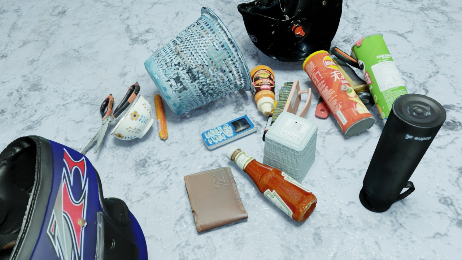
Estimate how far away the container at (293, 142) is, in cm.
66.6
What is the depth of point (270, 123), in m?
0.777
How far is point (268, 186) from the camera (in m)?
0.622
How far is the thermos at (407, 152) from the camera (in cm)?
54.5
